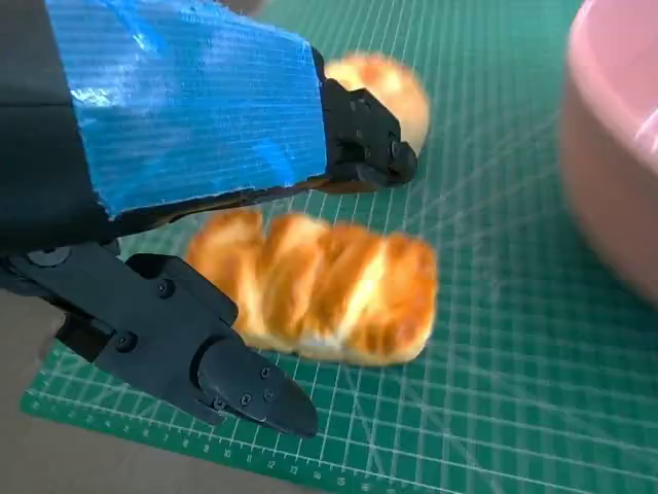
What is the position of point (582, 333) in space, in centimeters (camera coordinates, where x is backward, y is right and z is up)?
(-17.9, 11.4, -3.8)

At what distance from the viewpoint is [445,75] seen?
0.973 ft

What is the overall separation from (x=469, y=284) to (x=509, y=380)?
0.157ft

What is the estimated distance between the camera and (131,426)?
0.173 meters

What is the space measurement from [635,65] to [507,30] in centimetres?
15.6

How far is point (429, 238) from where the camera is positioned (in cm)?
21.5

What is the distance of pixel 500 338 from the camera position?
18.1 cm

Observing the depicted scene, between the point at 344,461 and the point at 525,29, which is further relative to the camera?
the point at 525,29

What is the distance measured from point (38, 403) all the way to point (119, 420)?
0.140 feet

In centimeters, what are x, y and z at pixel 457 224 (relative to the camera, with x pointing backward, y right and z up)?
(-21.8, 7.0, 1.3)

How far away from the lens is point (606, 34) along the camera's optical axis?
17.3 centimetres

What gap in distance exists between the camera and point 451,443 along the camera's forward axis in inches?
6.25

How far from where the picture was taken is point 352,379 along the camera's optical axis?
177mm

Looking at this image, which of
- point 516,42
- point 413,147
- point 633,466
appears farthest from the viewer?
point 516,42

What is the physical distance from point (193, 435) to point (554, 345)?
161 mm

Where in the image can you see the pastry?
(323,287)

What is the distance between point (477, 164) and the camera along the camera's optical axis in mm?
243

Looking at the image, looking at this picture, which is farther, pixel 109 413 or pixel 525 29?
pixel 525 29
